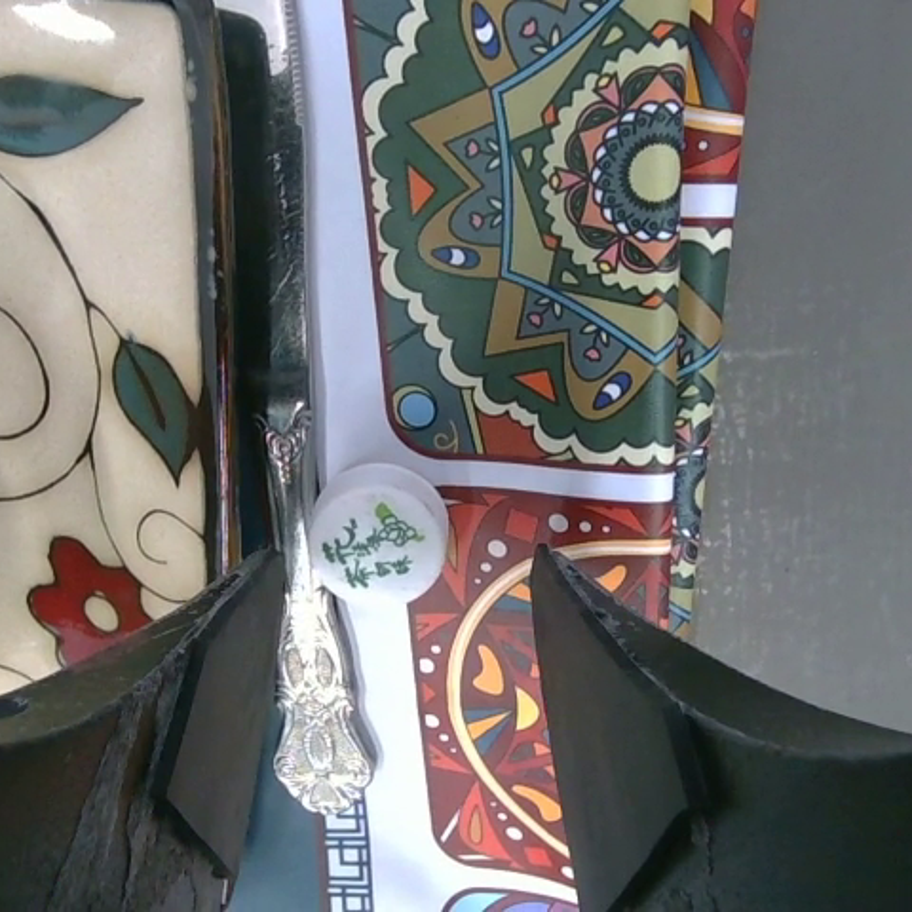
Any idea how wide the white cap at [377, 536] is, in m? Reply in plain English.
Just about 0.03 m.
What distance is the white cap at [377, 536] from the camera at, in m? Reply in plain English.
Approximately 0.16 m.
Determine the distance from the utensil at [322, 760] to the white cap at [377, 536]. [m] Reply in plain English.
approx 0.07 m
Need depth of the utensil at [322, 760] from the camera. [m] Reply in plain English.
The depth is 0.19 m.
